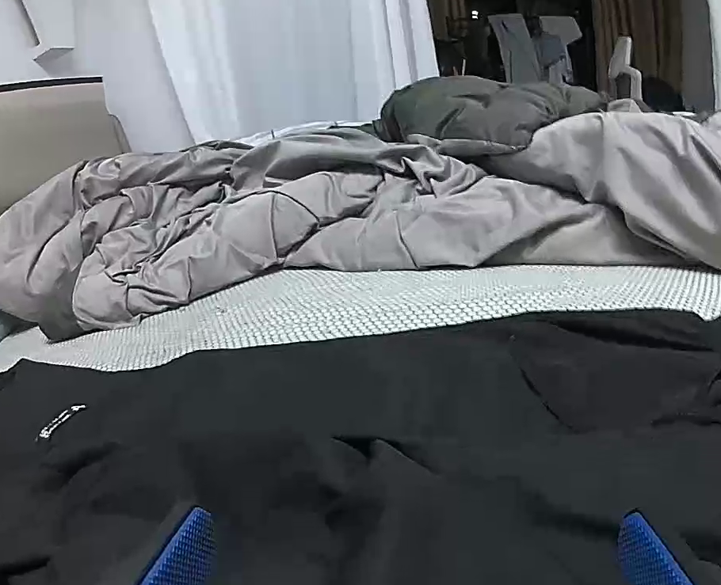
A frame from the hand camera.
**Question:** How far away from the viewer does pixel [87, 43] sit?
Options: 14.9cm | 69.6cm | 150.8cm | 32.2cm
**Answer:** 150.8cm

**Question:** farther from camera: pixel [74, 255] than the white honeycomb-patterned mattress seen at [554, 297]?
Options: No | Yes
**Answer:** Yes

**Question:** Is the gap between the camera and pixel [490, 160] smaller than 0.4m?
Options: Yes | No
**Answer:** No

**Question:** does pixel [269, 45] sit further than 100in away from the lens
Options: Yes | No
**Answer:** No

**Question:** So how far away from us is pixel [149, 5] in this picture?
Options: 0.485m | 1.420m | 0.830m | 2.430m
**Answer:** 1.420m

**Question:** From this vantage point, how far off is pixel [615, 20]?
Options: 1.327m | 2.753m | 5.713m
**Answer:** 2.753m

